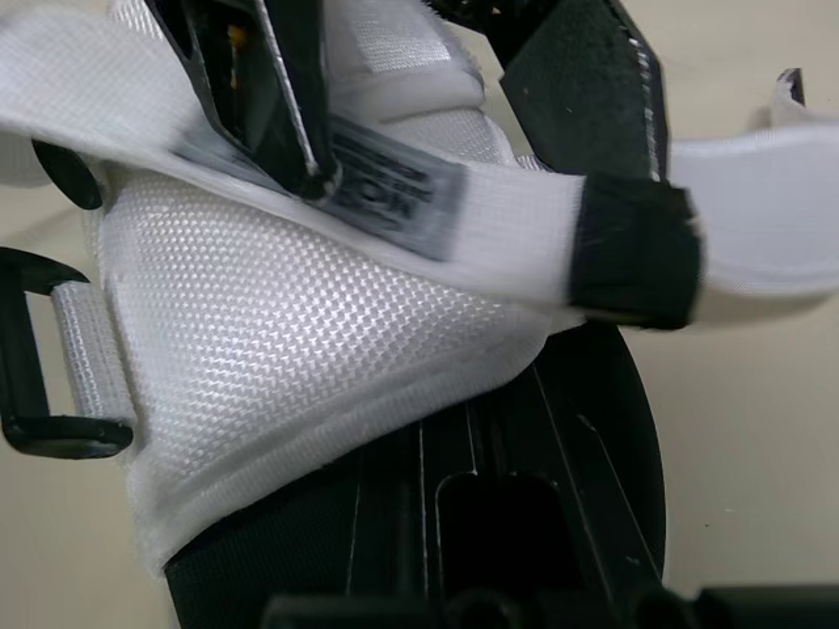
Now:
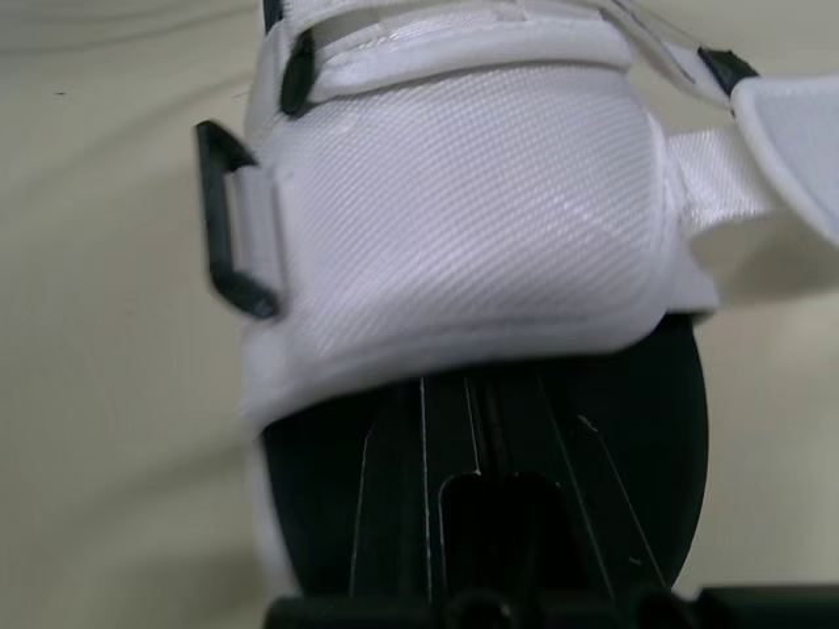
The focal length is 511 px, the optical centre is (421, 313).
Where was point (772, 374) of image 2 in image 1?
[737, 357]
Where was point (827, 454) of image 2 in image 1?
[811, 438]
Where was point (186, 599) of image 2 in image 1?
out of view
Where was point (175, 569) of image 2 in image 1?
out of view
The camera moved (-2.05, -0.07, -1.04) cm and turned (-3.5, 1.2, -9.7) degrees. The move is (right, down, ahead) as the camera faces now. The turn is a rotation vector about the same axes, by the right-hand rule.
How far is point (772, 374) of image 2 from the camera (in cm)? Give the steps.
In image 1: (737, 357)
Lens distortion: small
With the camera's turn undone = (737, 357) rotated by (3.5, -1.2, 9.7) degrees = (711, 376)
Parallax in x = 711 − 772 = -61 px
Pixels from centre = 711 − 421 = 290 px
Depth = (focal length × move right − pixels from centre × move ahead) ÷ parallax = (511 × (-2.05) − 290 × (-1.04)) ÷ (-61) = (-1047.55 − (-301.6)) ÷ (-61) = -745.95 ÷ (-61) = 12.2 cm
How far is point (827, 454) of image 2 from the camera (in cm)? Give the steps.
In image 1: (811, 438)
Lens distortion: too large to triangulate
Depth by eye ≈ 10.6 cm
